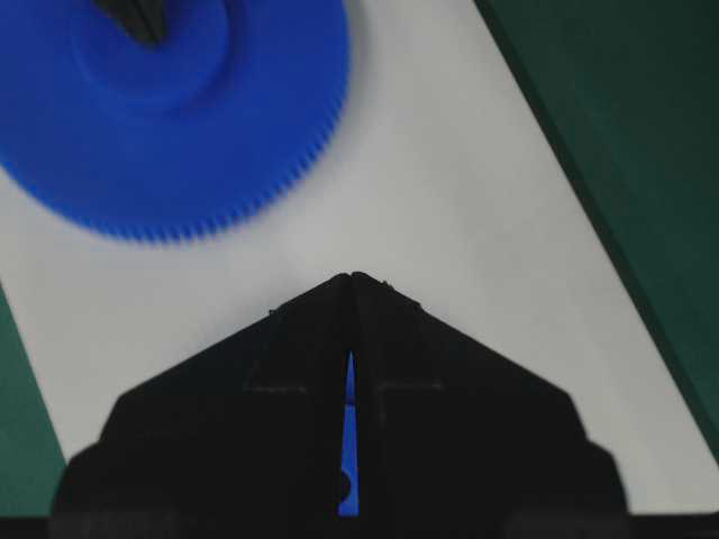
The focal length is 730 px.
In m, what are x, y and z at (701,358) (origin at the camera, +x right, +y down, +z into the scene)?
(0.138, 0.031, 0.290)

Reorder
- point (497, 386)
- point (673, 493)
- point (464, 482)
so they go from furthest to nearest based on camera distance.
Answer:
point (673, 493), point (497, 386), point (464, 482)

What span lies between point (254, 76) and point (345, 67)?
0.037 meters

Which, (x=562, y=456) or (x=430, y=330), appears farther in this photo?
(x=430, y=330)

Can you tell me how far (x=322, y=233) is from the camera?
0.977 ft

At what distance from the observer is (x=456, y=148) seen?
0.301 meters

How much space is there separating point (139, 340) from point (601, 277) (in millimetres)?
186

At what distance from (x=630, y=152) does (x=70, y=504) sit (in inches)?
11.20

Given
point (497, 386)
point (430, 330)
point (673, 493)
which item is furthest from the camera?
point (673, 493)

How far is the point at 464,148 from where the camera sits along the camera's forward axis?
30.0cm

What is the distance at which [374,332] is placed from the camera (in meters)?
0.111

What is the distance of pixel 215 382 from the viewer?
0.093 m

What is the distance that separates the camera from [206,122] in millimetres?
288

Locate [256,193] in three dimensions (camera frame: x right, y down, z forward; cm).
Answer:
(-3.7, -3.3, 27.8)

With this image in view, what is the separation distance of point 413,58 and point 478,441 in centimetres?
25.7

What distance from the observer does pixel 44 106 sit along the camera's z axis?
0.285 metres

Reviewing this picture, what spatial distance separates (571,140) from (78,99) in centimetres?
20.1

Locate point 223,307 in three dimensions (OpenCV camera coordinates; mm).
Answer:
(-53, 11, 295)

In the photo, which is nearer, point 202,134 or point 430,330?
point 430,330

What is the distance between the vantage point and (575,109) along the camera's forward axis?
0.307 meters

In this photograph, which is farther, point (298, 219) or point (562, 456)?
point (298, 219)

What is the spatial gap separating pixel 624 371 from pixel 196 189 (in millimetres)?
179

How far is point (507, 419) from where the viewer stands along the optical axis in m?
0.081
